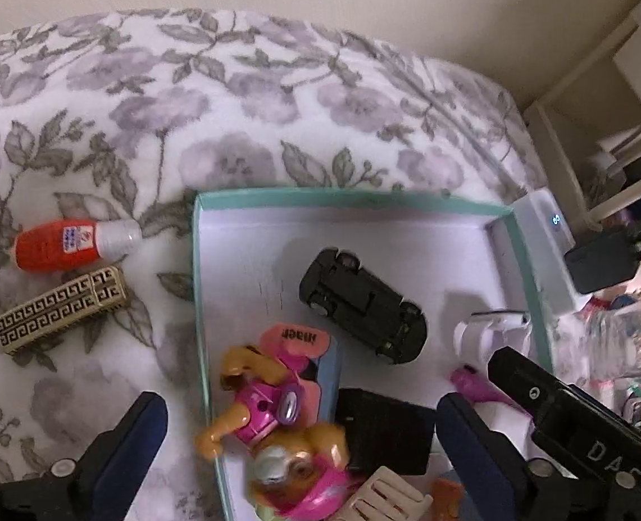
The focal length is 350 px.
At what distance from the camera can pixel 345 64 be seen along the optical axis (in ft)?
0.93

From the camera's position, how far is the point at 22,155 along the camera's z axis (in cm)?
16.3

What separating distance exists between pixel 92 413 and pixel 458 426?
0.17 meters

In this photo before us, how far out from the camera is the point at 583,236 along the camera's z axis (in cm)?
34.5

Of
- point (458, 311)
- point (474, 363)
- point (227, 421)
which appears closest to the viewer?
point (227, 421)

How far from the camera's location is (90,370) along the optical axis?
0.462 feet

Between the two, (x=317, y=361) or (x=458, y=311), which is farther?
(x=458, y=311)

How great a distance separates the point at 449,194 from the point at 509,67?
295 millimetres

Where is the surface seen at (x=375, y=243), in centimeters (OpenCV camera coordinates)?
(3.5, -1.1, 21.6)

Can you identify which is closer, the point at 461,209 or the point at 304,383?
the point at 304,383

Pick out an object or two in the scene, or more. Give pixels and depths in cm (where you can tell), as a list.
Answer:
- teal-rimmed box (203, 274)
- gold patterned case (62, 316): 13.4 cm
- bedspread (87, 100): 19.2 cm

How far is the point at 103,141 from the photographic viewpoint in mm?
186

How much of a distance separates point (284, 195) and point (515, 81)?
1.439 ft

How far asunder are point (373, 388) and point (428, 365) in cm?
4.1

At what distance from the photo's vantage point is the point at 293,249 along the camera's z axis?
0.20m

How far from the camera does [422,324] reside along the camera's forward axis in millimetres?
180

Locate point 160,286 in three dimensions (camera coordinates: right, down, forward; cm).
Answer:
(-8.4, 1.3, 16.8)

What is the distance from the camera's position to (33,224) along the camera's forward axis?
0.15 meters
